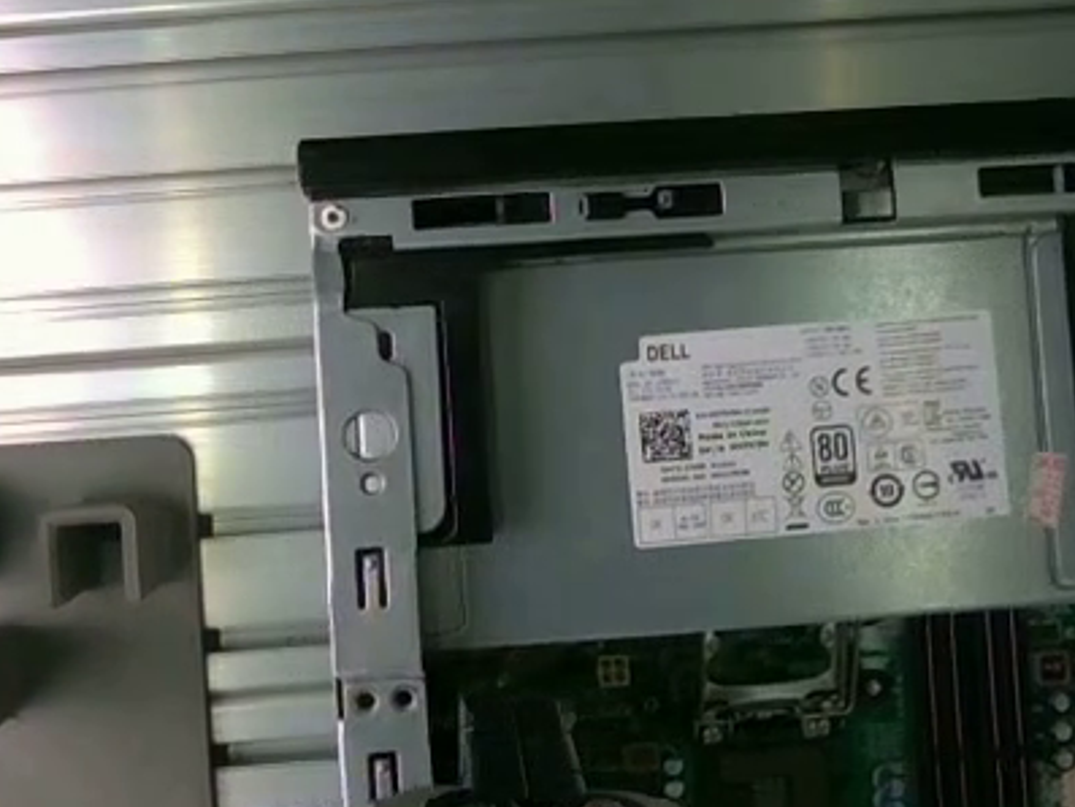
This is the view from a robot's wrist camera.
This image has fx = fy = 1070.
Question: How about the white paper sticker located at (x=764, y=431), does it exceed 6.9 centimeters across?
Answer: no

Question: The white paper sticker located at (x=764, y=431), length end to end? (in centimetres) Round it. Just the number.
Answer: 8

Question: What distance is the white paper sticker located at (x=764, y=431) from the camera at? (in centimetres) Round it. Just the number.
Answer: 22

